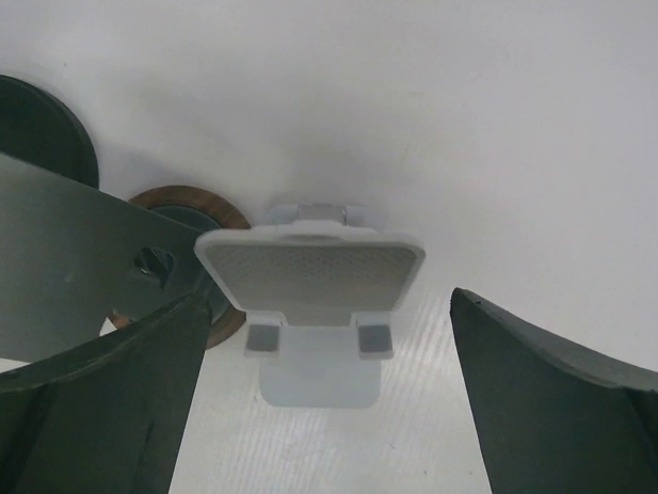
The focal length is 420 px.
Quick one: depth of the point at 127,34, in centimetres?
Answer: approx. 23.7 centimetres
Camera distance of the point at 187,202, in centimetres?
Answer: approx. 22.7 centimetres
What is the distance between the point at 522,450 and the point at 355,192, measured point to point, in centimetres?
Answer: approx. 16.3 centimetres
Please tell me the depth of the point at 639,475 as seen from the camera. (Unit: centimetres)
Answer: approx. 6.0 centimetres
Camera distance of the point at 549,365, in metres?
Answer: approx. 0.080 metres
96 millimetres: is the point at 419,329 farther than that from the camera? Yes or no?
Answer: yes
